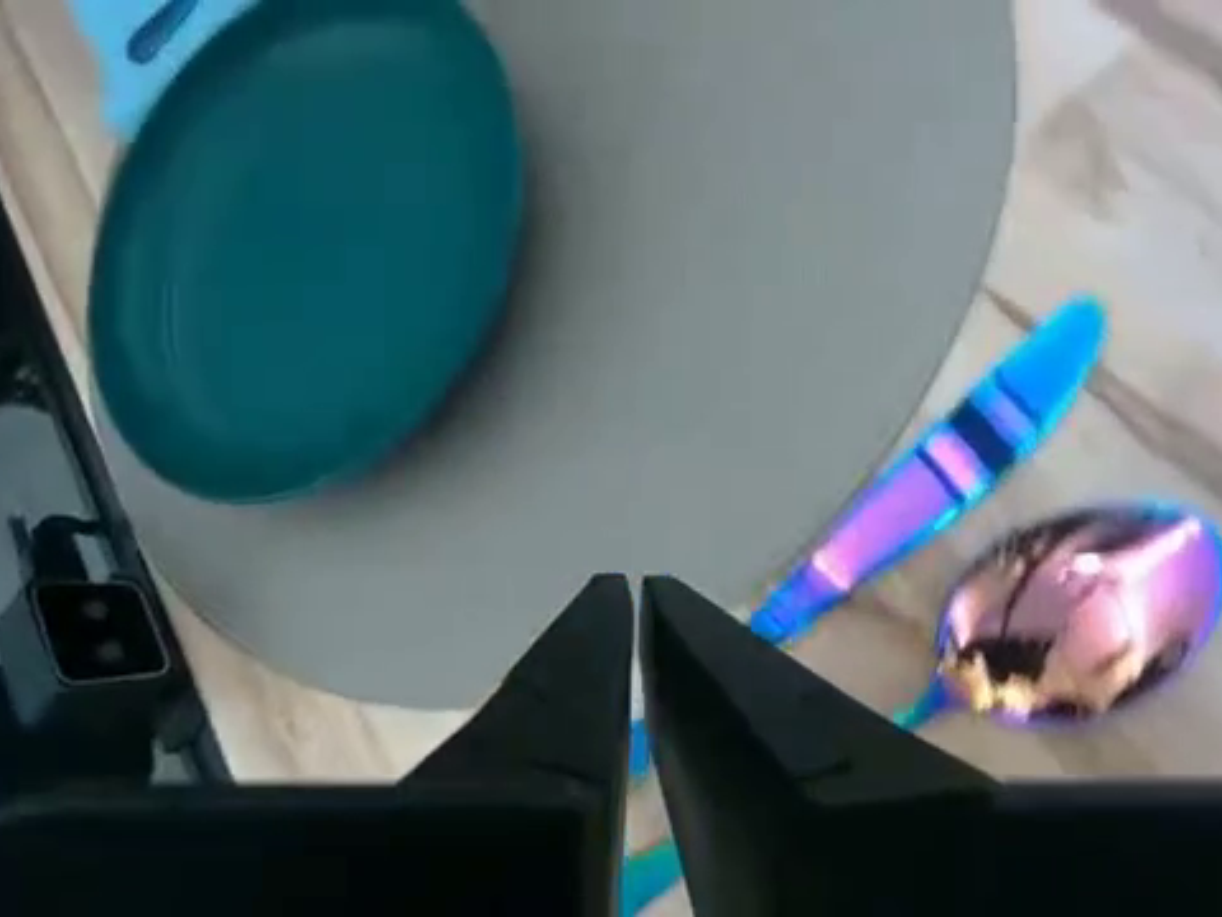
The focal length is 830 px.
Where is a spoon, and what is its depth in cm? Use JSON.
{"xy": [1088, 602], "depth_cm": 18.9}
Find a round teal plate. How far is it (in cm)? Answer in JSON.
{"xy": [319, 199], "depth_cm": 31.7}
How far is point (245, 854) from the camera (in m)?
0.034
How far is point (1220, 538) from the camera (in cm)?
18.6
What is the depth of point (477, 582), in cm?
26.8
